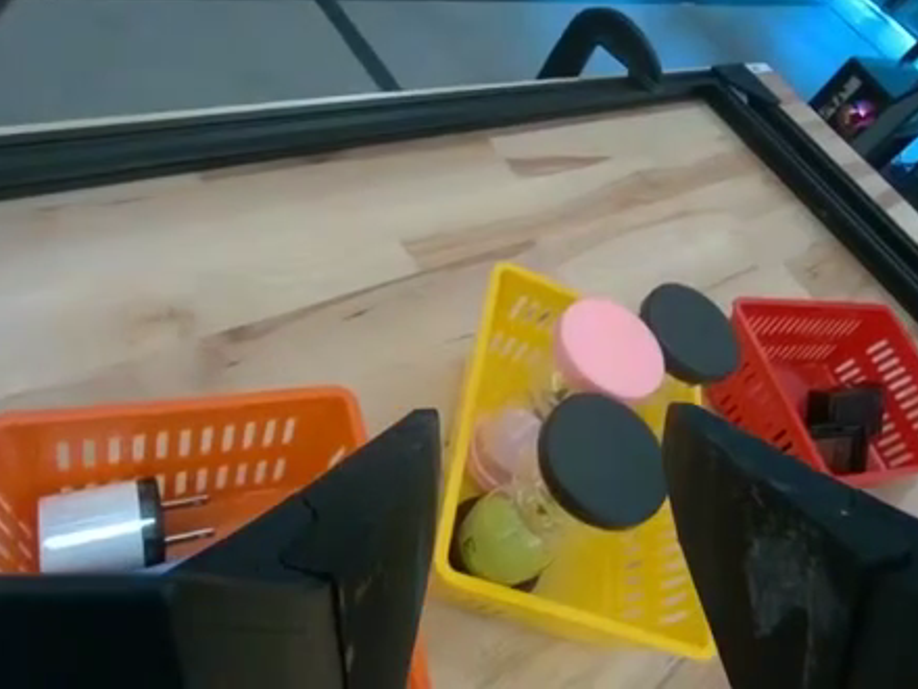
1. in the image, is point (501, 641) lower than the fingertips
yes
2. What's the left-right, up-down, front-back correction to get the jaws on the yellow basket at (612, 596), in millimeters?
40 millimeters right / 162 millimeters down / 143 millimeters forward
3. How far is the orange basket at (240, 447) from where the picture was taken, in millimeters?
242 millimeters
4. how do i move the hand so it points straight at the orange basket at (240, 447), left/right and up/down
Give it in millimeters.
103 millimeters left / 70 millimeters down
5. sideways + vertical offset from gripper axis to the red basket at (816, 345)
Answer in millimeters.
204 millimeters right / 117 millimeters down
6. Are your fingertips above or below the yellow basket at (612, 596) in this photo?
above
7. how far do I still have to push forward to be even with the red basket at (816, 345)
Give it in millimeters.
328 millimeters
